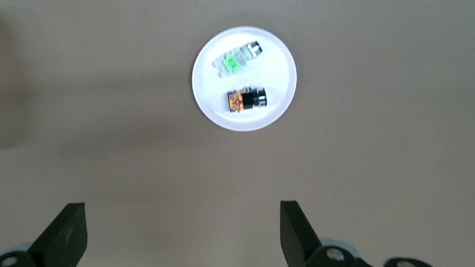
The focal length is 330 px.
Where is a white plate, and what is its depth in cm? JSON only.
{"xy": [273, 71], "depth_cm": 59.2}
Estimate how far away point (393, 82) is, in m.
0.60
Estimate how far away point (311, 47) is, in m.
0.59
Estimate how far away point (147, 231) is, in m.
0.65
